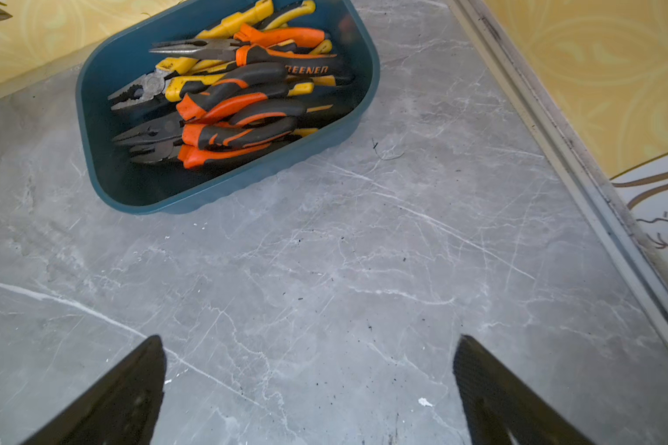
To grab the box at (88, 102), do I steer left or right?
left
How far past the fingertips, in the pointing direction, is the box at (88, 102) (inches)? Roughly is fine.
8 inches
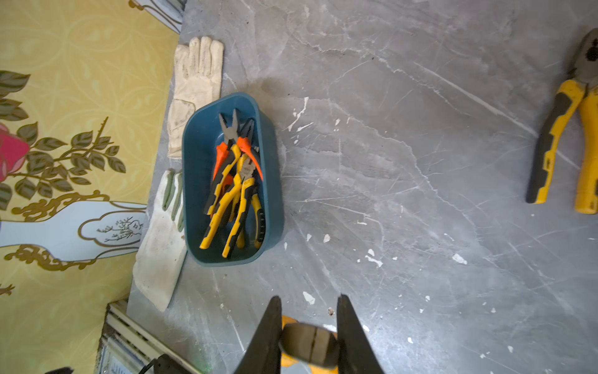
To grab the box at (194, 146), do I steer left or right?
left
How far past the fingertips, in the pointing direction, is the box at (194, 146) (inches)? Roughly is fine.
12 inches
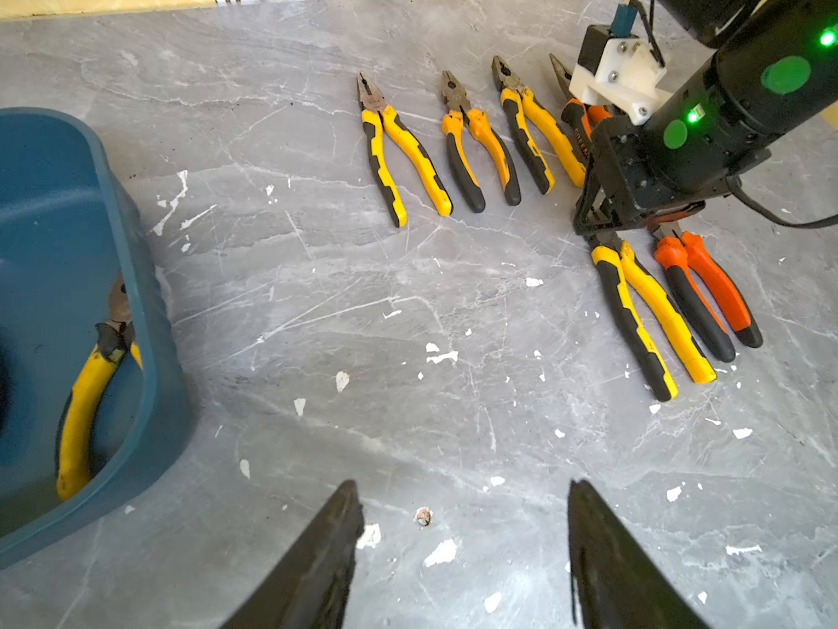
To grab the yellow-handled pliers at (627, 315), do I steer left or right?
right
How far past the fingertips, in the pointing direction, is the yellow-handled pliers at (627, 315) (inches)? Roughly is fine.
7 inches
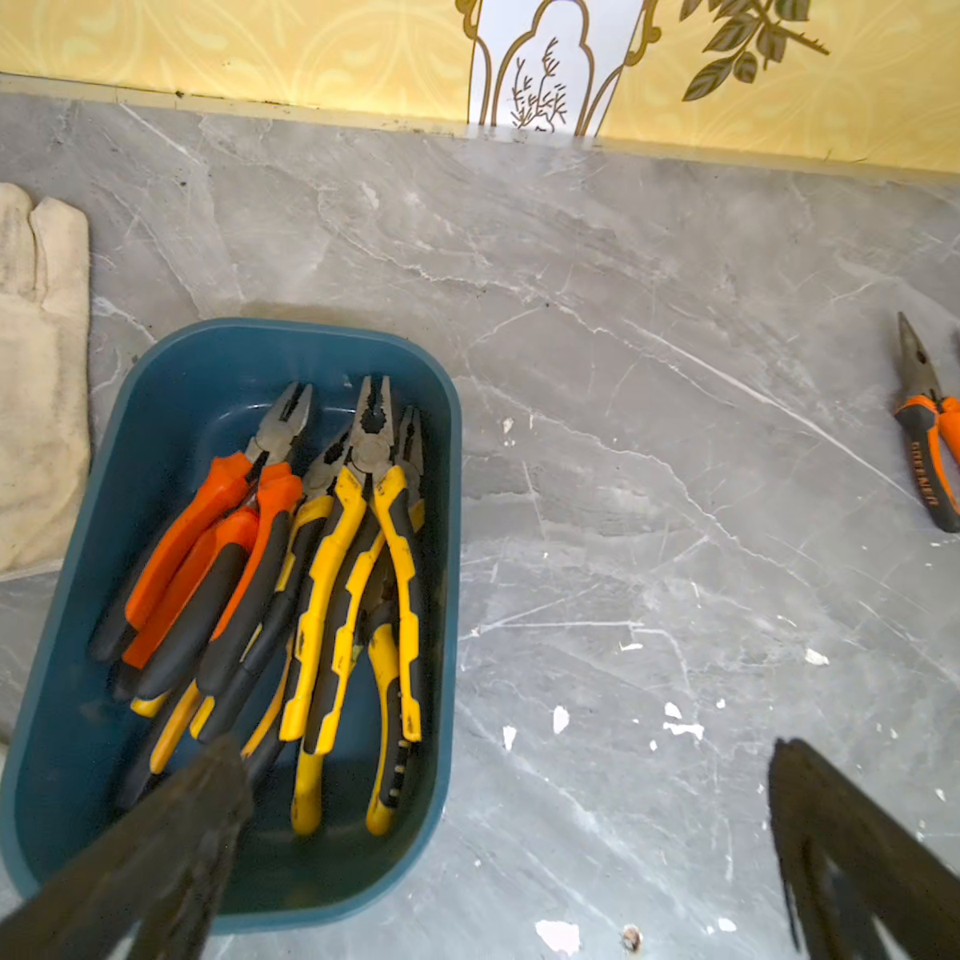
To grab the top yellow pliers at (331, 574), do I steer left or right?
left
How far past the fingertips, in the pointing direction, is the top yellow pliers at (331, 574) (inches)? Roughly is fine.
6 inches
